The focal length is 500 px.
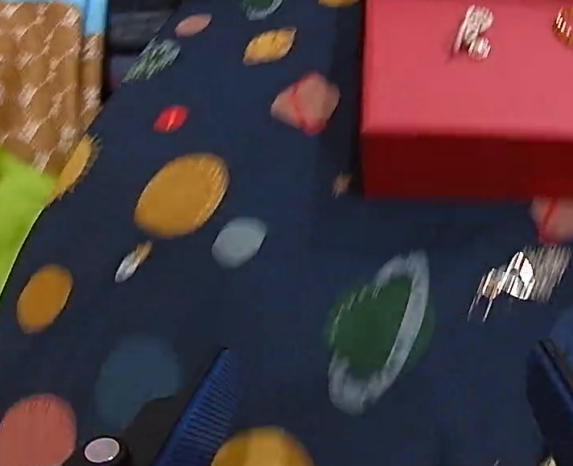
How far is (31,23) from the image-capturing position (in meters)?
0.36

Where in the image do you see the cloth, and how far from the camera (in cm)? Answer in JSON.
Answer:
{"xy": [298, 257], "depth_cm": 23.2}

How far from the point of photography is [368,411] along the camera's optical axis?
0.18m

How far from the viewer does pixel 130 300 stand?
23.1cm

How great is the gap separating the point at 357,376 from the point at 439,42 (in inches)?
9.66

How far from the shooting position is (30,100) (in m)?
0.35

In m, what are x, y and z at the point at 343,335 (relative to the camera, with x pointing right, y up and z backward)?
(0.023, -0.043, -0.206)

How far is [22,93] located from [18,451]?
10.74 inches

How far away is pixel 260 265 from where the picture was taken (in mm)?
233

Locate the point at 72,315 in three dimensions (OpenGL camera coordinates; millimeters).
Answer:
(-109, -41, -230)

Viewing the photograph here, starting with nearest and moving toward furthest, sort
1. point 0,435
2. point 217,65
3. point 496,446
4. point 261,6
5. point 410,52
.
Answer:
point 496,446, point 0,435, point 410,52, point 217,65, point 261,6

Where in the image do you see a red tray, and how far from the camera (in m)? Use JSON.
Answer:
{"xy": [557, 167], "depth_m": 0.205}

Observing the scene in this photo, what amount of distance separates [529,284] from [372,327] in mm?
75

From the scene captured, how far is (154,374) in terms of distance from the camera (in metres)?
0.21

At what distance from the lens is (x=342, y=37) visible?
0.34 m

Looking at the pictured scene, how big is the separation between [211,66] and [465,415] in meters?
0.28

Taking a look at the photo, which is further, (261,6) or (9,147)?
(261,6)

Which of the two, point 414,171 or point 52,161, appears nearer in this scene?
point 414,171

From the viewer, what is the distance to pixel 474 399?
18.0 cm
